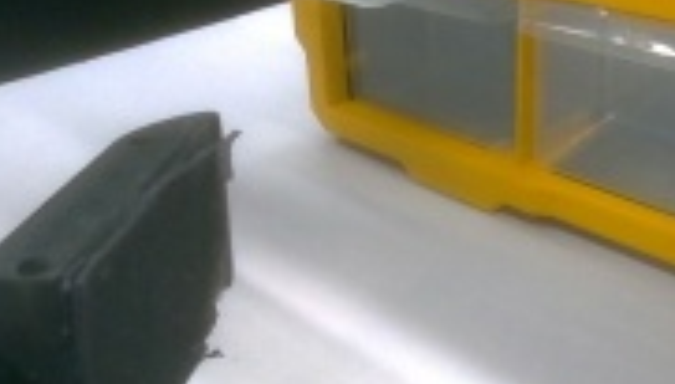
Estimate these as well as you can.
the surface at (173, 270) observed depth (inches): 3.4
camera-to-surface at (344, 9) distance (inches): 16.7
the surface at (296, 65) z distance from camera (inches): 21.8
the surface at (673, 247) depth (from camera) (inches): 12.3
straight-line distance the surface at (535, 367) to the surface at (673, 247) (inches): 3.1
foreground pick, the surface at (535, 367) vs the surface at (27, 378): surface at (27, 378)
